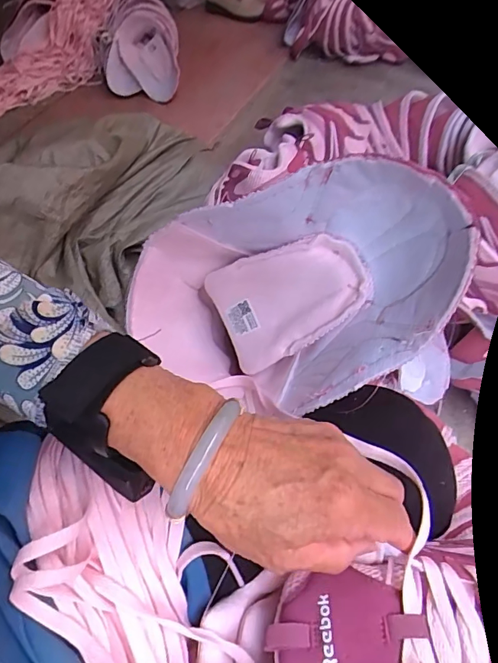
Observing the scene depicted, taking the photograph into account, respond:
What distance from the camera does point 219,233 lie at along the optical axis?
0.313 meters

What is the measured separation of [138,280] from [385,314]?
0.600ft

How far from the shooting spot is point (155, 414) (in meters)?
0.214

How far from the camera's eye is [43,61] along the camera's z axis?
137.7 cm

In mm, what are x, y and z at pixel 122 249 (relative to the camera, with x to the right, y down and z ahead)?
(-199, -129, 721)

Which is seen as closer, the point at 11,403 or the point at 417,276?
the point at 11,403

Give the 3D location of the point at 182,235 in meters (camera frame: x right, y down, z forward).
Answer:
(-0.047, -0.068, 0.324)

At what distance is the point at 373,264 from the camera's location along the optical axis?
0.922 feet

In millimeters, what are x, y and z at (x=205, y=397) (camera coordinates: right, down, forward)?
(-22, 34, 235)

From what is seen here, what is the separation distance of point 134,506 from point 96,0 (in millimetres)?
1633

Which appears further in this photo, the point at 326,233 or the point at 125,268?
the point at 125,268

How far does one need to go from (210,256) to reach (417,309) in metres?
0.161

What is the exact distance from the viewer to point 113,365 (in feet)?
0.735

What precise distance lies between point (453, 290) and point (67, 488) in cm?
24.3

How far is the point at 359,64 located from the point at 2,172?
1.135 meters

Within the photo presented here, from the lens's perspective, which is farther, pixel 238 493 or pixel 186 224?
pixel 186 224

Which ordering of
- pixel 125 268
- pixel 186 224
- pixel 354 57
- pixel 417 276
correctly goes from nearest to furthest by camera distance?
pixel 417 276, pixel 186 224, pixel 125 268, pixel 354 57

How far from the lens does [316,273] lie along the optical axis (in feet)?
0.981

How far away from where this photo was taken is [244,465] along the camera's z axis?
0.698 ft

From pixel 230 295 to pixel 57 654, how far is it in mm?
242

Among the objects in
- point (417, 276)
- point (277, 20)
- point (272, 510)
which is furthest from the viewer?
point (277, 20)

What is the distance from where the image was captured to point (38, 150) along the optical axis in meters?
0.769

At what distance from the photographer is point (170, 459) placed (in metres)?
0.210
